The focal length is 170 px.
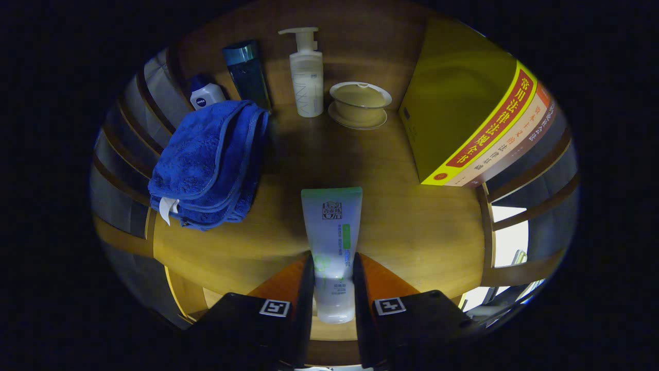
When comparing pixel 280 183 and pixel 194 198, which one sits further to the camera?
pixel 280 183

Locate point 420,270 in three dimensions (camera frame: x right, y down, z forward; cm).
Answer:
(9.2, 9.5, 14.4)

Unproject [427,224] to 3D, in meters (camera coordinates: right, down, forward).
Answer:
(0.103, 0.041, 0.164)

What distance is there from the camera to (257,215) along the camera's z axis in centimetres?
17.1

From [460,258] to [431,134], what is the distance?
17.3 centimetres

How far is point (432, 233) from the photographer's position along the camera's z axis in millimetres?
160

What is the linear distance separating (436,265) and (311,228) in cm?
14.6

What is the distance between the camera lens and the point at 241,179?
153 mm

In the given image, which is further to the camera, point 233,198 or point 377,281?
point 233,198

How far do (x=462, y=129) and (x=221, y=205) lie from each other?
238 millimetres

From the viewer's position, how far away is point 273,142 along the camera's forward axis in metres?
0.216

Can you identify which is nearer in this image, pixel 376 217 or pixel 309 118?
pixel 376 217

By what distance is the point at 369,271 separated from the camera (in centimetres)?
10.9

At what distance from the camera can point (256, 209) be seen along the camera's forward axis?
0.568ft

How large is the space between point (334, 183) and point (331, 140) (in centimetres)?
7.3

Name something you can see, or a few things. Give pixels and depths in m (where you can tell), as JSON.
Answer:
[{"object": "small white bottle", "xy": [206, 95]}, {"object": "folded blue towel", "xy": [211, 159], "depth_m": 0.134}, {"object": "big yellow box", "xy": [464, 103]}, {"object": "dark teal bottle", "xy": [247, 72]}, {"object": "wooden countertop", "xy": [412, 226], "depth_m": 0.164}, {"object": "saucer", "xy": [358, 123], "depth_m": 0.223}]

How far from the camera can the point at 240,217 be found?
6.46 inches

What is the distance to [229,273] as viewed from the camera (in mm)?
140
